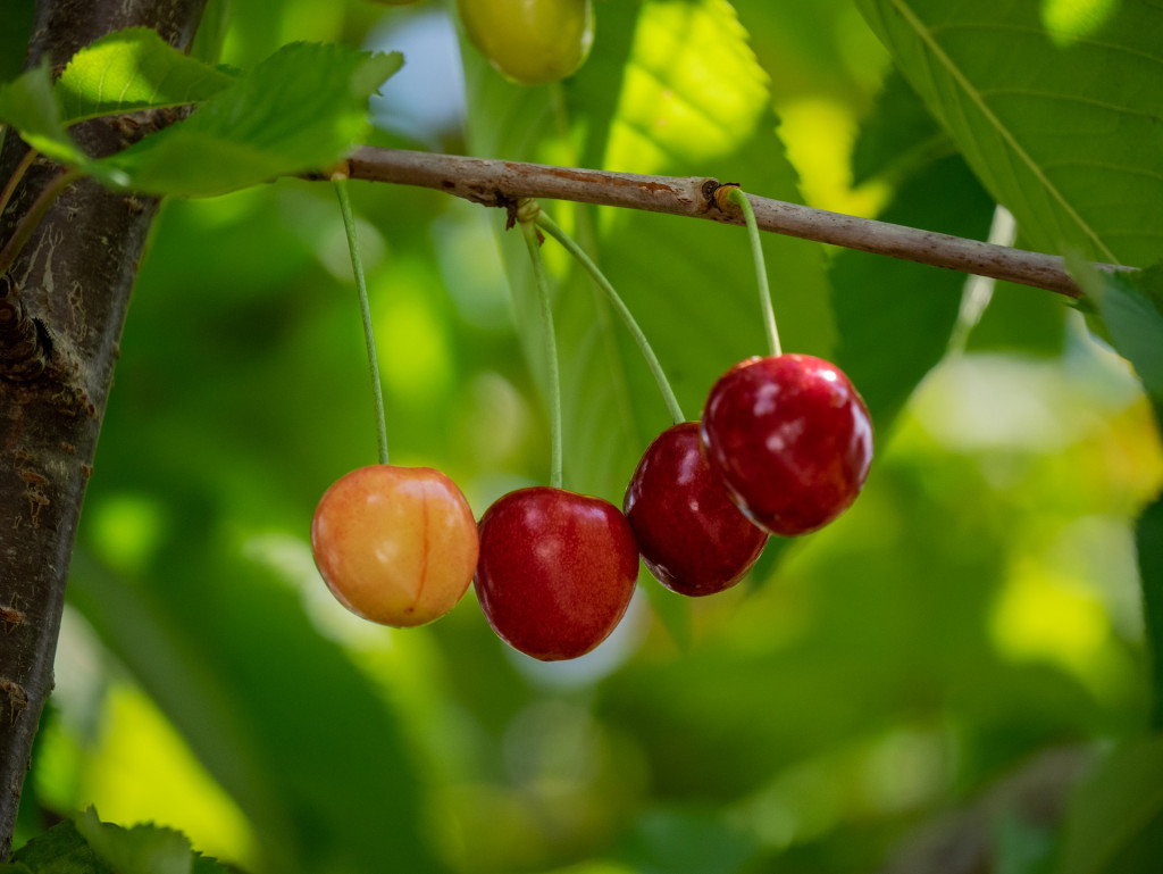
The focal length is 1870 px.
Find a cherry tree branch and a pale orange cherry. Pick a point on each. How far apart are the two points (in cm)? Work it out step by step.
Cherry tree branch: pixel (703, 205), depth ≈ 24.8 cm
Pale orange cherry: pixel (395, 543), depth ≈ 24.9 cm
Gap in the image plane ≈ 6.1 cm
Depth gap = 24.9 - 24.8 = 0.1 cm
Distance = √(gap in the image plane² + depth gap²) = √(6.1² + 0.1²) = 6.1 cm
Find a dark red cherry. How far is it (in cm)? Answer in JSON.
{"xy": [688, 518], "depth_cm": 26.6}
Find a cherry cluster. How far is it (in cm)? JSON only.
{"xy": [595, 544], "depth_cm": 26.4}
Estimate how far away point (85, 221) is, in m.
0.263
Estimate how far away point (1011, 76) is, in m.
0.289
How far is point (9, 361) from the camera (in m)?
0.240
